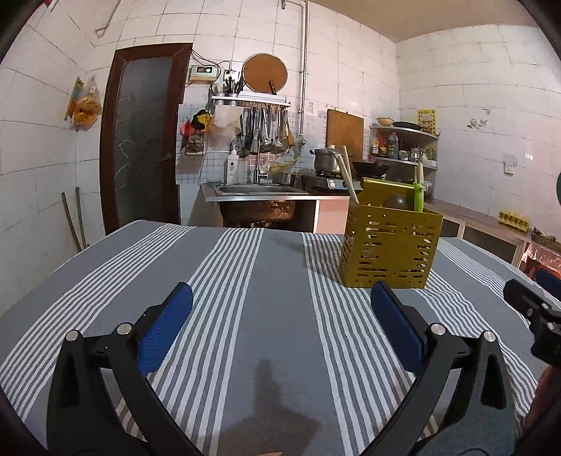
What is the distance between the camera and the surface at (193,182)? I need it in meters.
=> 1.477
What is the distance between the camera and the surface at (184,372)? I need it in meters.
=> 0.147
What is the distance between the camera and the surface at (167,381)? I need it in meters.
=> 0.132
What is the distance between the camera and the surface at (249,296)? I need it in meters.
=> 0.275
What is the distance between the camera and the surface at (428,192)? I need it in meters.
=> 1.749
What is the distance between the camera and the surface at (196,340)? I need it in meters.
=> 0.188
